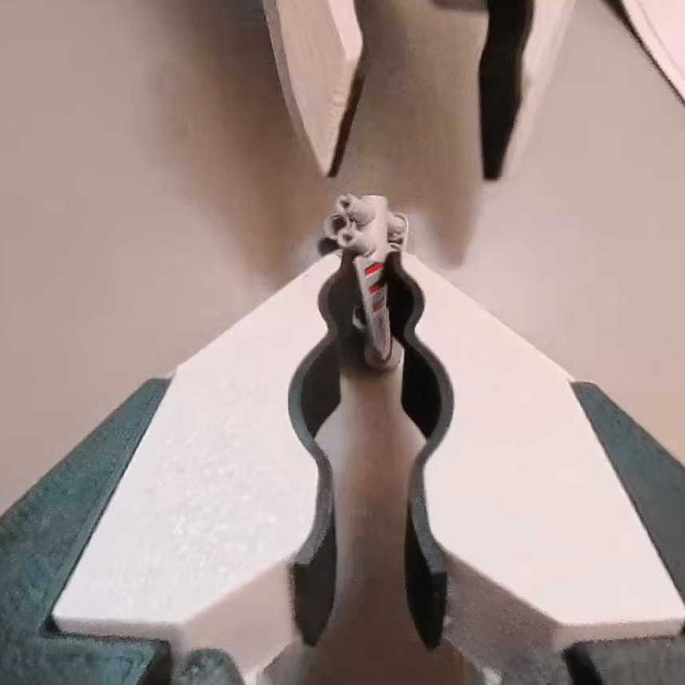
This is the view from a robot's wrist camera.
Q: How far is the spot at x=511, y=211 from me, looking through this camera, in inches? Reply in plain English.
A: 7.2 inches.
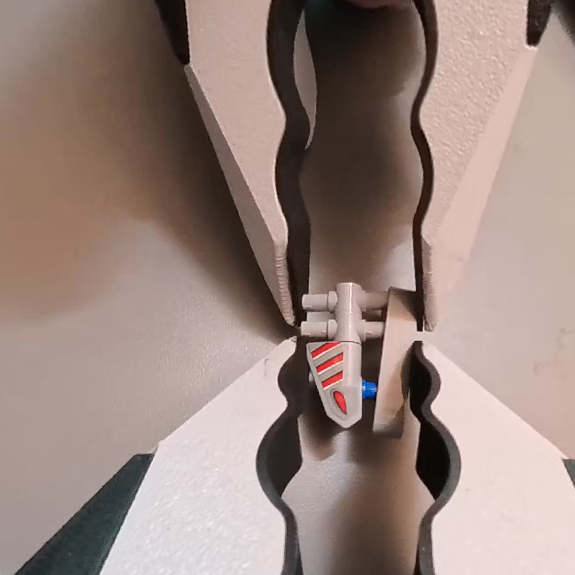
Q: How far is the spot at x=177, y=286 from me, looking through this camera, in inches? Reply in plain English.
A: 6.3 inches.
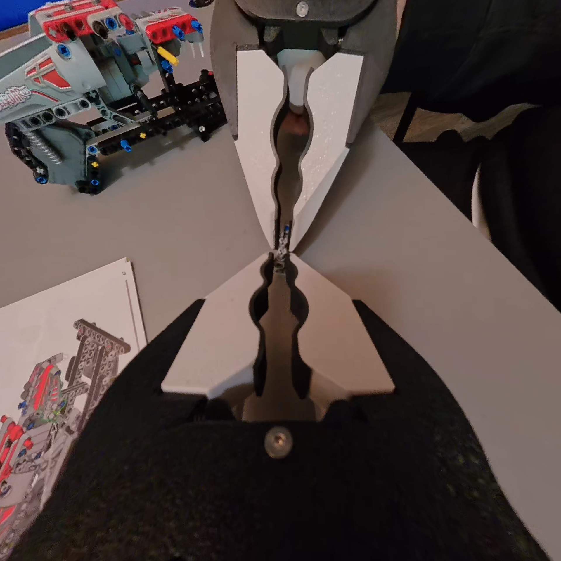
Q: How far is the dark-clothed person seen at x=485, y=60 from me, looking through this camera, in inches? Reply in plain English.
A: 7.7 inches.
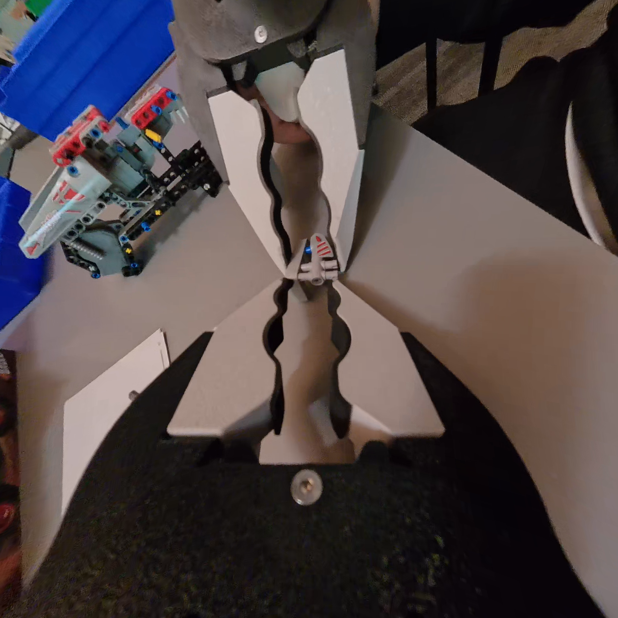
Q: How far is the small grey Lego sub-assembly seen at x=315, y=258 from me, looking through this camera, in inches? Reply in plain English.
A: 6.2 inches.
